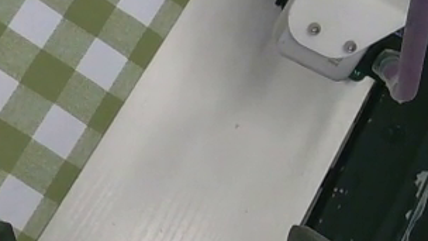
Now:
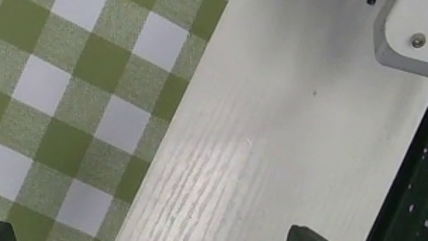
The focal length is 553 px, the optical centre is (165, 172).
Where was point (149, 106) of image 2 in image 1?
[86, 118]
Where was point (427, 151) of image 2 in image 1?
[337, 190]
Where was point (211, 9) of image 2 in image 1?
[150, 42]
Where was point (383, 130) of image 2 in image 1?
[297, 166]
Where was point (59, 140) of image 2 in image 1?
[0, 138]
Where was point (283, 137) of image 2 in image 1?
[206, 161]
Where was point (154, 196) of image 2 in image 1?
[81, 200]
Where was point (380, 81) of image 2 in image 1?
[296, 122]
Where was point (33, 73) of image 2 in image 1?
out of view
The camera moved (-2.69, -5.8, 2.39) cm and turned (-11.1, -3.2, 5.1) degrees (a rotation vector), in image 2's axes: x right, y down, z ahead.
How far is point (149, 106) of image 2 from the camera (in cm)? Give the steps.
In image 1: (86, 118)
Lens distortion: small
Without the rotation = (86, 118) rotated by (11.1, 3.2, -5.1) degrees = (106, 13)
Parallax in y = 13 − 106 = -93 px
Pixels from centre = 13 − 172 = -159 px
Depth = (focal length × move down − pixels from centre × move ahead) / parallax = (553 × (-5.8) − (-159) × 2.39) / (-93) = (-3207.4 − (-380.01)) / (-93) = -2827.39 / (-93) = 30.4 cm
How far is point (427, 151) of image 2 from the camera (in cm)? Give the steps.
In image 1: (337, 190)
Lens distortion: small
Without the rotation = (337, 190) rotated by (11.1, 3.2, -5.1) degrees = (371, 64)
Parallax in y = 64 − 151 = -87 px
Pixels from centre = 64 − 172 = -108 px
Depth = (focal length × move down − pixels from centre × move ahead) / parallax = (553 × (-5.8) − (-108) × 2.39) / (-87) = (-3207.4 − (-258.12)) / (-87) = -2949.28 / (-87) = 33.9 cm
